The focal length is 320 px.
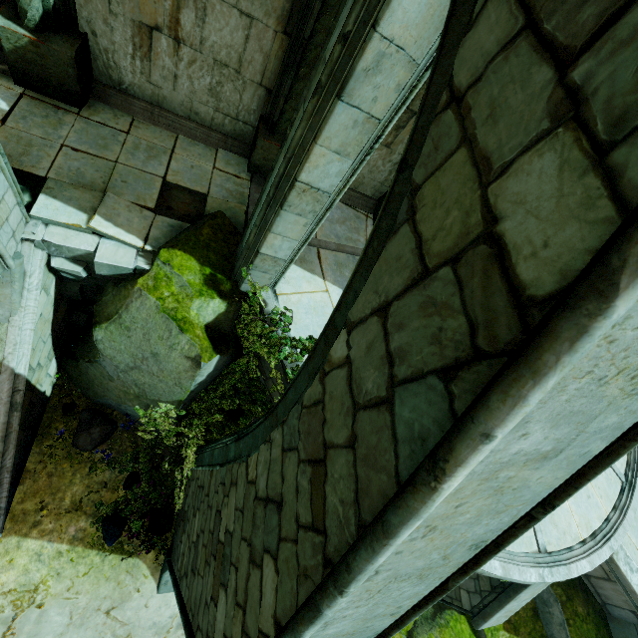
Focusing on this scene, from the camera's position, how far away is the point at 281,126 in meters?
6.30

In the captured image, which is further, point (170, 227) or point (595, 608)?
point (595, 608)

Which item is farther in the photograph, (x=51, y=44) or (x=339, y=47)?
(x=51, y=44)

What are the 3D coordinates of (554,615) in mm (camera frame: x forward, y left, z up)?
(8016, -5924, -7452)

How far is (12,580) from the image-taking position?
582cm

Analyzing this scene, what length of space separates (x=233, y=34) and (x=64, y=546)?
9834mm

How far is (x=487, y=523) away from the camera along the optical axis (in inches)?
52.7

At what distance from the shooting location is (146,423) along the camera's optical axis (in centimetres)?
654

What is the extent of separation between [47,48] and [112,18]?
3.69 ft

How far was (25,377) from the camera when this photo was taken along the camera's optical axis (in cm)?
536

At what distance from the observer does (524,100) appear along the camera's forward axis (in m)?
0.99

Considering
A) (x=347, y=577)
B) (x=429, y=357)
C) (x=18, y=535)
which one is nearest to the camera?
(x=429, y=357)

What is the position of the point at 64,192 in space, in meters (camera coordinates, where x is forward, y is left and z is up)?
(5.14, 4.10, 2.03)

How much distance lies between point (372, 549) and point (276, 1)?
23.2 feet

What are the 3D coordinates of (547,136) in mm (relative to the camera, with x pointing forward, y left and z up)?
(906, -650, 520)

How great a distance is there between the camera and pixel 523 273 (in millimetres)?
875

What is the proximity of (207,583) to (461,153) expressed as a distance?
436cm

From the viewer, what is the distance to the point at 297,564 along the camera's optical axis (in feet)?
5.65

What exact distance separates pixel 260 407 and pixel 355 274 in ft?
17.7

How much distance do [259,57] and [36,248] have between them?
496cm

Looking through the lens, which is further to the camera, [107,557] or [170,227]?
[107,557]

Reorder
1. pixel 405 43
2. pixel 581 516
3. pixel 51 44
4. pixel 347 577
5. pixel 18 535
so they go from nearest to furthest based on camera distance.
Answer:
pixel 347 577, pixel 405 43, pixel 51 44, pixel 18 535, pixel 581 516

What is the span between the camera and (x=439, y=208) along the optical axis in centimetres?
125
